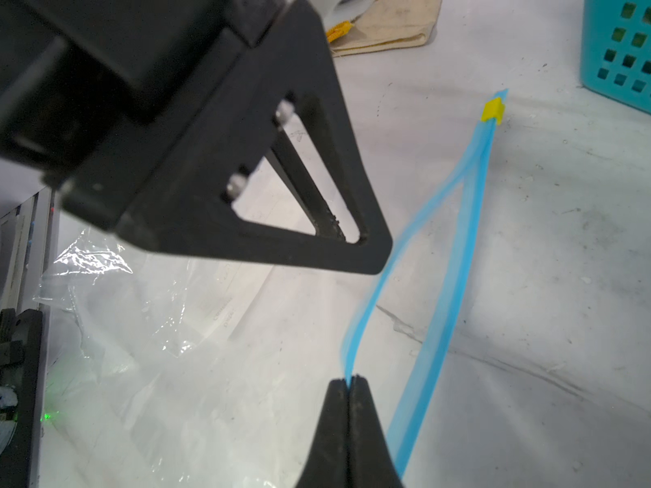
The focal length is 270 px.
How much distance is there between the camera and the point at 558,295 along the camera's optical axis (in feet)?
0.468

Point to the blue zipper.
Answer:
(381, 287)

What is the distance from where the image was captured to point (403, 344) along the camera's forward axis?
16.1cm

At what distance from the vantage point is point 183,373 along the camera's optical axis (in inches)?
8.14

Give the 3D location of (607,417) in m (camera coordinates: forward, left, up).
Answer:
(0.117, -0.128, -0.074)

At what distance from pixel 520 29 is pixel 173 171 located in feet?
1.060

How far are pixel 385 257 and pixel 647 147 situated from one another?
195 mm

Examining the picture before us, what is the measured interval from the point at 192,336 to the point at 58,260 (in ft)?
0.742

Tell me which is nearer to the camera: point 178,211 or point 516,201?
point 178,211

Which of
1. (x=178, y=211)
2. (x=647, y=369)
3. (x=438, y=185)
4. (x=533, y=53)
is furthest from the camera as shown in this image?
(x=533, y=53)

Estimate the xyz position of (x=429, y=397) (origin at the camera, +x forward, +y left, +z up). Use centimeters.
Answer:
(14.6, -5.6, -7.7)

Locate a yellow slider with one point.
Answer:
(491, 111)

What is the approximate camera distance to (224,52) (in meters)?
0.058

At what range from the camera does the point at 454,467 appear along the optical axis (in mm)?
131

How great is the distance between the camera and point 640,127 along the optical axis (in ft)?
0.531

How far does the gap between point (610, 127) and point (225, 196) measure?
9.74 inches

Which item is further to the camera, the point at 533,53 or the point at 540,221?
the point at 533,53

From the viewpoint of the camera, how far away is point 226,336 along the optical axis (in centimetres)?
20.7

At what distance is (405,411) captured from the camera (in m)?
0.147
